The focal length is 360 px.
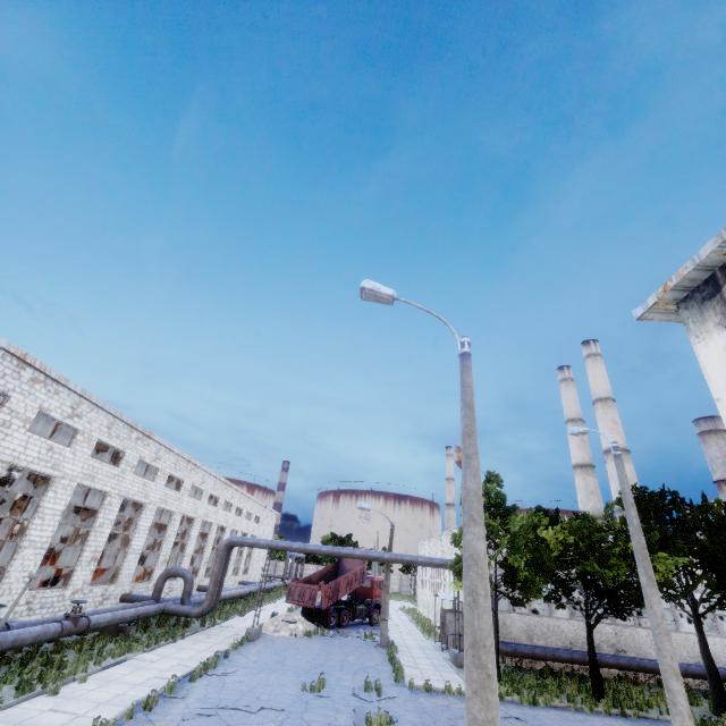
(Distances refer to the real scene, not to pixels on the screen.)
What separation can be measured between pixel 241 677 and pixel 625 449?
42.2 metres

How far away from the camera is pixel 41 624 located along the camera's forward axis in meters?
14.7

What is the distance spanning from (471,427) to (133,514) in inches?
1152

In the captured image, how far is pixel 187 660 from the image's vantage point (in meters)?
16.1

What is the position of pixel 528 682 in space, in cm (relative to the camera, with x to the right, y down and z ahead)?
(839, 1623, 1845)

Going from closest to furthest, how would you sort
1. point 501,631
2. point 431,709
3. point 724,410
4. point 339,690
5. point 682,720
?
1. point 724,410
2. point 682,720
3. point 431,709
4. point 339,690
5. point 501,631

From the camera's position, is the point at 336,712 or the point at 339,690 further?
the point at 339,690

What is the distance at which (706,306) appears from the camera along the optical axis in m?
6.95

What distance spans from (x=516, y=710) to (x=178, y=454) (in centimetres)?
2715

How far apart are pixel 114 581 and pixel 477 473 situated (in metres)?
28.6

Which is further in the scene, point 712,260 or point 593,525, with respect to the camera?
point 593,525

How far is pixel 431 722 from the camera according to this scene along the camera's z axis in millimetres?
12531

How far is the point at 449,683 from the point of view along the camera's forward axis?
15.8 meters

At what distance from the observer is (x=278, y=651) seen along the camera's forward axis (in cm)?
1959

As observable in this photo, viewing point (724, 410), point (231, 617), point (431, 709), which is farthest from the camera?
point (231, 617)

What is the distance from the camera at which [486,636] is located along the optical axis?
526 cm

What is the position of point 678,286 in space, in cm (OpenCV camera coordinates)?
(630, -153, 724)

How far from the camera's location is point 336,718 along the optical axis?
12.0 m

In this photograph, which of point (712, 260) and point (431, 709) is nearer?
point (712, 260)

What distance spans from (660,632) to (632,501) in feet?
11.1

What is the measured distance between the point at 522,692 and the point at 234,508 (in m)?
36.6

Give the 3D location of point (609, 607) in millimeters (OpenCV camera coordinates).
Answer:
(11937, 11827, 17562)

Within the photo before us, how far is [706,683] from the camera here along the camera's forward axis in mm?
21953
